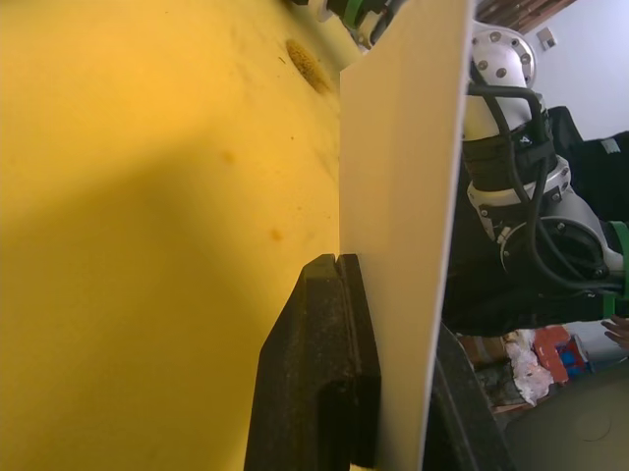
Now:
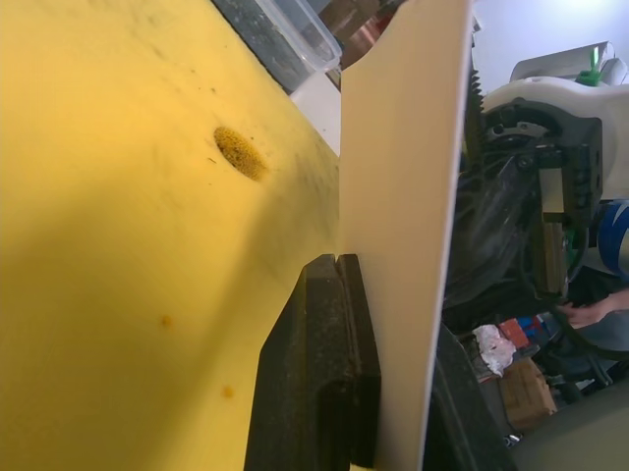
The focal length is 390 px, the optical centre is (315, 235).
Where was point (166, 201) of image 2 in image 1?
[238, 70]
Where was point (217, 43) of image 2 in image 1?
out of view
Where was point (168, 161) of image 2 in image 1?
[244, 42]
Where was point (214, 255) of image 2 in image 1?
[275, 129]
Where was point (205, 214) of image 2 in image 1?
[271, 96]
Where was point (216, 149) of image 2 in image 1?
[287, 55]
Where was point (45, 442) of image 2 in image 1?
[115, 185]
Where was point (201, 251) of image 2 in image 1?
[264, 121]
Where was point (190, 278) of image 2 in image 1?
[252, 134]
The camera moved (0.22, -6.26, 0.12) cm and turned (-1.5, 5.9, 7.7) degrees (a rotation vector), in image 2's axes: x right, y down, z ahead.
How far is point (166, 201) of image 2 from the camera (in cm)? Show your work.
Same point in image 1: (238, 70)
Lens distortion: small
With the camera's turn undone = (238, 70) rotated by (1.5, -5.9, -7.7) degrees = (171, 68)
Shift in y = 68 − 201 = -133 px
Pixels from centre = 68 − 235 = -167 px
Depth = (focal length × move down − pixels from centre × move ahead) ÷ shift = (390 × (-6.26) − (-167) × 0.12) ÷ (-133) = (-2441.4 − (-20.04)) ÷ (-133) = -2421.36 ÷ (-133) = 18.2 cm
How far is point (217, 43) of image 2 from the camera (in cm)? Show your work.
Same point in image 1: out of view, so can't triangulate
Depth by eye ≈ 31.5 cm
